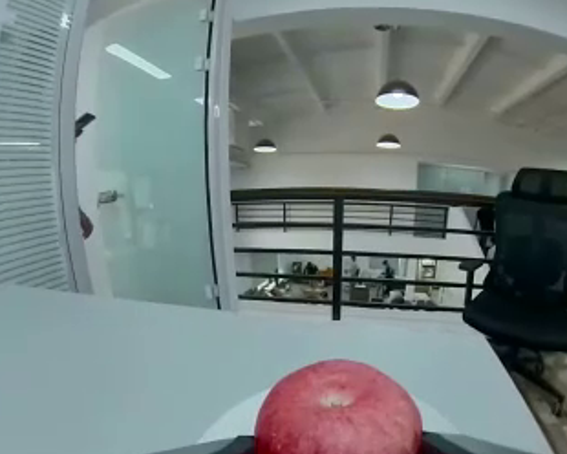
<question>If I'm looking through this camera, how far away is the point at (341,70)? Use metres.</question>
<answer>5.26 metres</answer>
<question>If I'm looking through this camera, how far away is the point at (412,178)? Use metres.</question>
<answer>6.09 metres</answer>
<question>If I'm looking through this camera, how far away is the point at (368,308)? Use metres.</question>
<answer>1.96 metres</answer>
